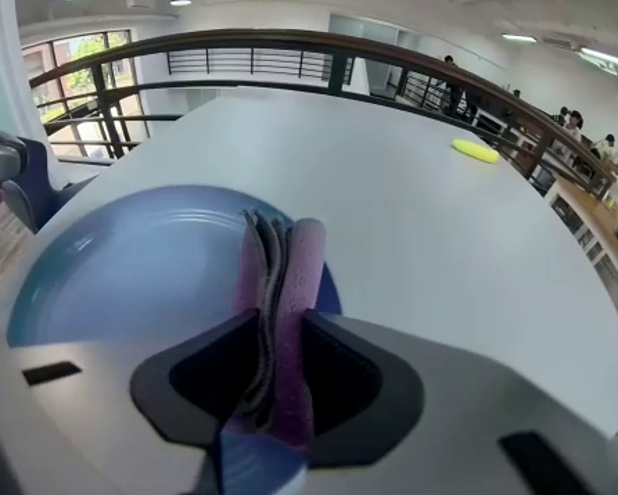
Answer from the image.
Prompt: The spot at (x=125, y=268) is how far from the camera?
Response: 149 millimeters.

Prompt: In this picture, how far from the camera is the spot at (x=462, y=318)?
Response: 183 millimeters.

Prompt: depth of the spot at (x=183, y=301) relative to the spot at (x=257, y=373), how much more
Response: 47 millimeters.

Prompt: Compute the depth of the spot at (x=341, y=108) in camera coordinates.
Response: 564 millimeters.

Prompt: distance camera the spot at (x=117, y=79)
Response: 3196 millimeters.

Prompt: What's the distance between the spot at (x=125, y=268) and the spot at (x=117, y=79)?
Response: 7550 millimeters.

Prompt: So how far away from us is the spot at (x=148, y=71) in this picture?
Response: 3796 millimeters.

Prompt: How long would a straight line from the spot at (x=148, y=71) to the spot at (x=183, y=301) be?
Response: 7920 millimeters.

